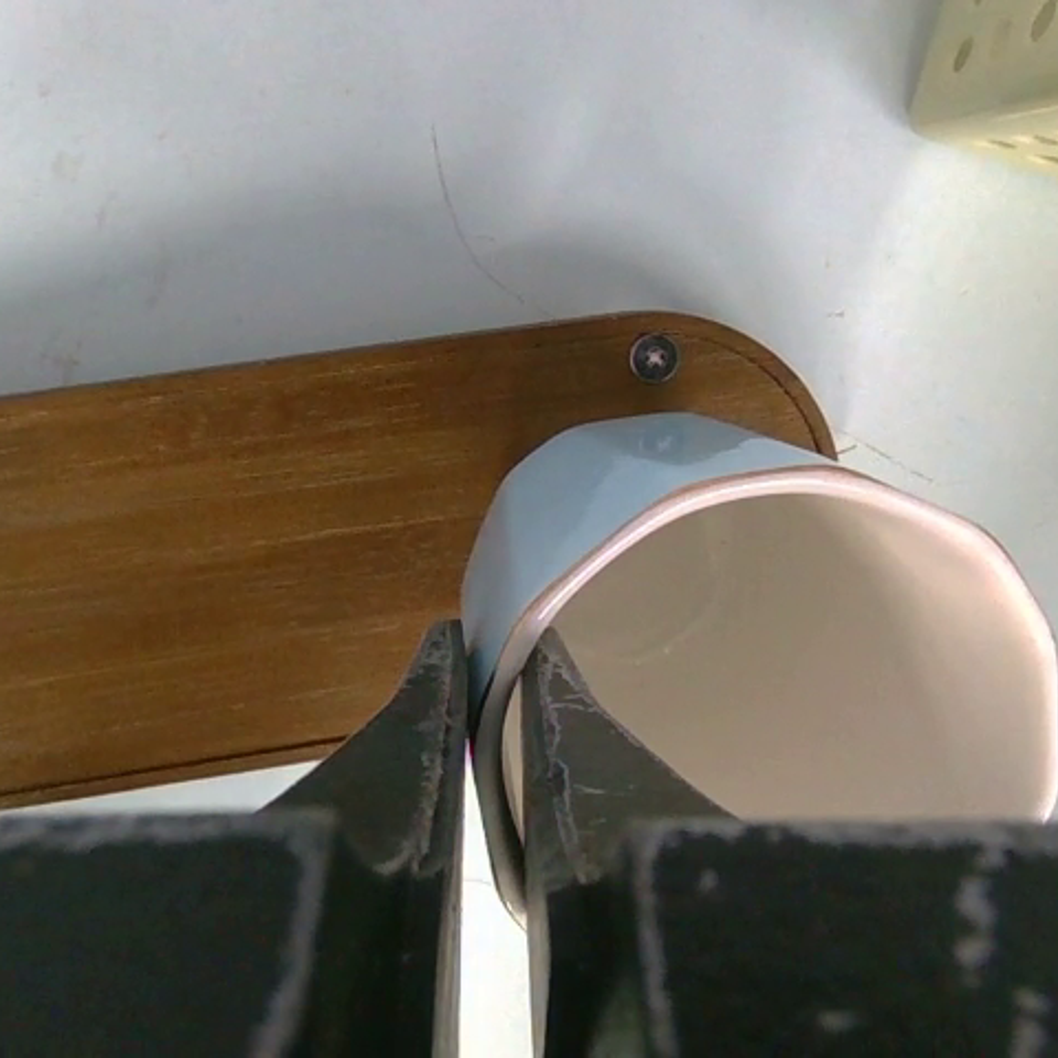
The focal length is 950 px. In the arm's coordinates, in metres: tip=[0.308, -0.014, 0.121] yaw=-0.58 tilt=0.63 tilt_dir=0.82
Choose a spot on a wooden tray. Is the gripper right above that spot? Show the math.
Wooden tray: pixel (91, 589)
Going straight down, the gripper lands at: (467, 524)
Gap right in the image ≈ -0.089 m
Gap up in the image ≈ -0.013 m
Image right, in the arm's axes = (cos(yaw), sin(yaw)) = (cos(-0.58), sin(-0.58)) = (0.836, -0.548)
Image up, in the arm's axes = (-sin(yaw), cos(yaw)) = (0.548, 0.836)
Move = gap right × image right + gap up × image up = -0.089 × (0.836, -0.548) + (-0.013) × (0.548, 0.836) = (-0.082, 0.038) m
Goal = tip + move = (0.308, -0.014) + (-0.082, 0.038) = (0.226, 0.024) m
Distance to move = √((-0.082)² + 0.038²) = 0.090 m
Lined up (within 0.02 m)? 0.090 ≥ 0.02, so no
